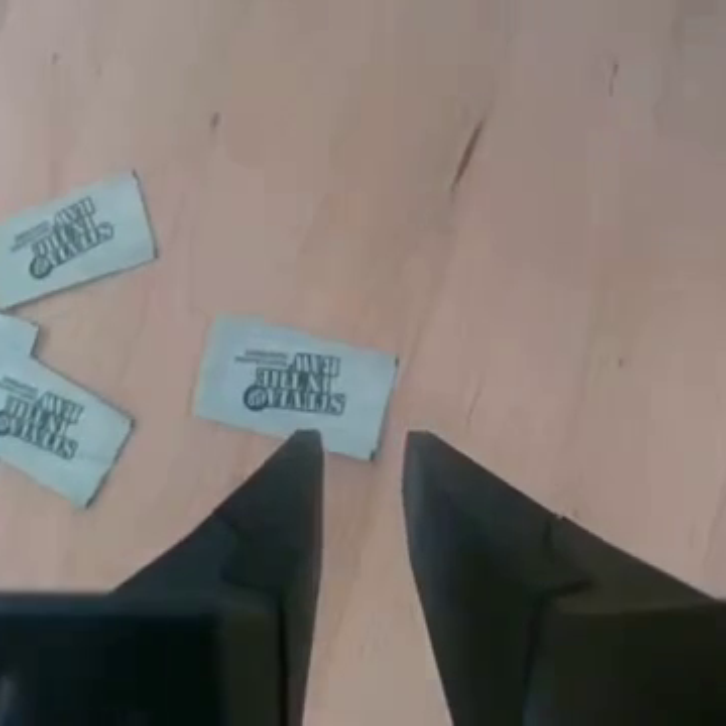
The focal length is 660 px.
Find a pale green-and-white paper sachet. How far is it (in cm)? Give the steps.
Pixel: (289, 382)
Edge pixels: (202, 361), (385, 409)
Apparent size = sqrt((385 - 202)**2 + (409 - 361)**2) = 189 px
Real size ~ 6.3 cm
Depth = focal length * real size / apparent size = 660 * 6.3 / 189 = 22.0 cm
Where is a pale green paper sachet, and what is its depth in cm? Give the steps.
Pixel: (25, 412)
Edge pixels: (14, 465), (66, 379)
Apparent size = sqrt((66 - 14)**2 + (465 - 379)**2) = 100 px
Real size ~ 3.5 cm
Depth = focal length * real size / apparent size = 660 * 3.5 / 100 = 23.1 cm
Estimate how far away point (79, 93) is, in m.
0.243
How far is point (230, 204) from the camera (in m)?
0.227
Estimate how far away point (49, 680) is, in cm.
3.4
